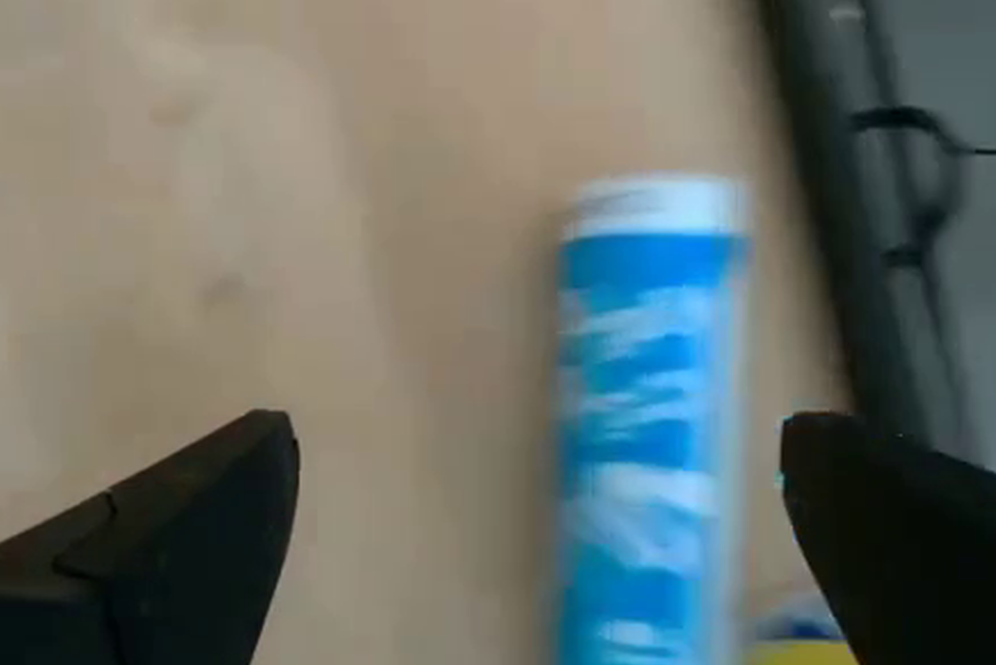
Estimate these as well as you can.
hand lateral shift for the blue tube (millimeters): right: 39
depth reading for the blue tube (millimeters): 197
